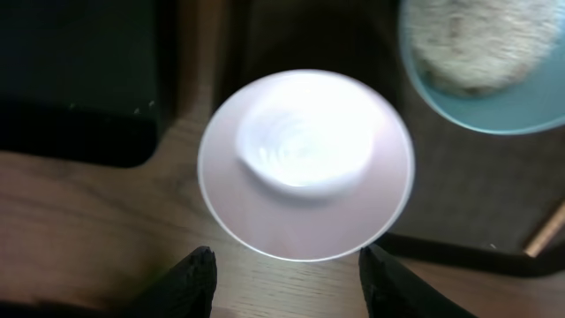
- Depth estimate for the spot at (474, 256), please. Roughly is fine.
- Its depth is about 23 cm.
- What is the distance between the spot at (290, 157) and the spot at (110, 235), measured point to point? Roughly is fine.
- 18 cm or so.
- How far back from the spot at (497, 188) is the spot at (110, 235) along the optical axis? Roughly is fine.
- Close to 4 cm.
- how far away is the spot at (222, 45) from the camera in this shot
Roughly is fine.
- Maybe 18 cm.
